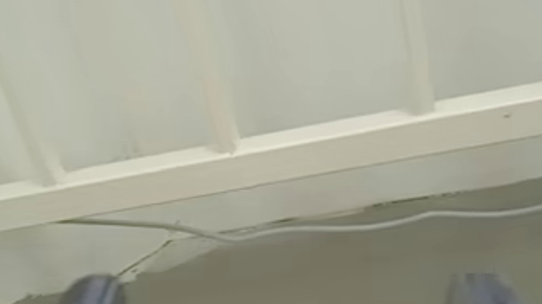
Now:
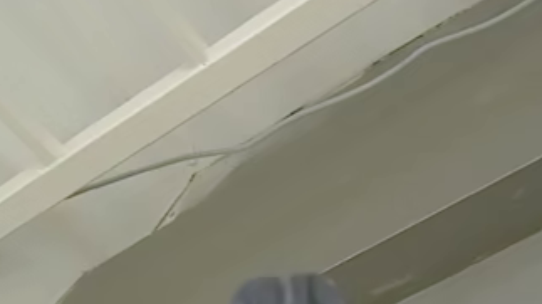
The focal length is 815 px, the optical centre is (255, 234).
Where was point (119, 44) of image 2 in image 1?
[150, 99]
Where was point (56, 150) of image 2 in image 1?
[58, 175]
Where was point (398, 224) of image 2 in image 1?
out of view
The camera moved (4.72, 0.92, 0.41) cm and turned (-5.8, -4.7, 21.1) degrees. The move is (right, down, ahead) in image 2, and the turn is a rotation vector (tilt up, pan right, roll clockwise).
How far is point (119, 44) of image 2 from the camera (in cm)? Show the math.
In image 1: (150, 99)
Lens distortion: small
Corrected for the turn = (150, 99) rotated by (5.8, 4.7, -21.1) degrees = (158, 52)
Parallax in x = 158 - 119 = 39 px
Pixels from centre = 158 - 255 = -97 px
Depth = (focal length * move right - pixels from centre * move ahead) / parallax = (815 * 4.72 - (-97) * 0.41) / 39 = (3846.8 - (-39.77)) / 39 = 3886.57 / 39 = 99.7 cm
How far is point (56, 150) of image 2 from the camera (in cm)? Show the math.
In image 1: (58, 175)
Lens distortion: small
Corrected for the turn = (58, 175) rotated by (5.8, 4.7, -21.1) degrees = (102, 157)
Parallax in x = 102 - 56 = 46 px
Pixels from centre = 102 - 255 = -153 px
Depth = (focal length * move right - pixels from centre * move ahead) / parallax = (815 * 4.72 - (-153) * 0.41) / 46 = (3846.8 - (-62.73)) / 46 = 3909.53 / 46 = 85.0 cm
